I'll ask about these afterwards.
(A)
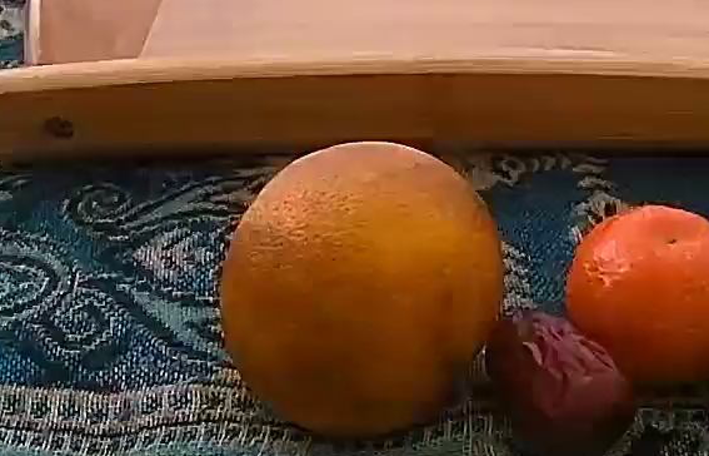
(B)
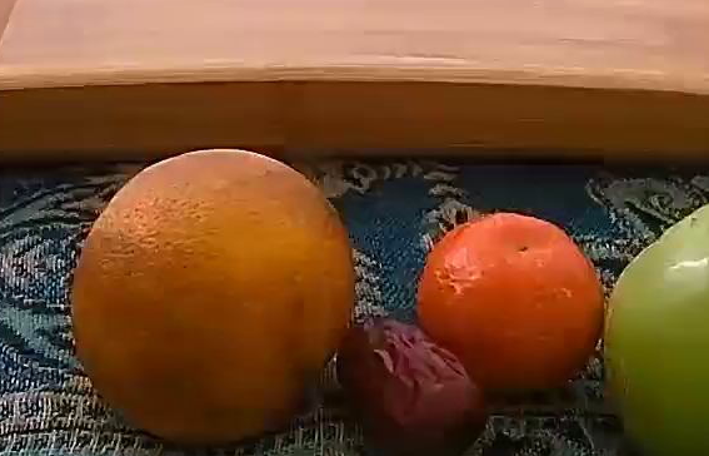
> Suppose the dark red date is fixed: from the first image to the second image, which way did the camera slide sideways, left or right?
Right.
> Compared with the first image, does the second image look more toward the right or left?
Right.
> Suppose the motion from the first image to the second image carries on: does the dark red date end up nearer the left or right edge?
Left.
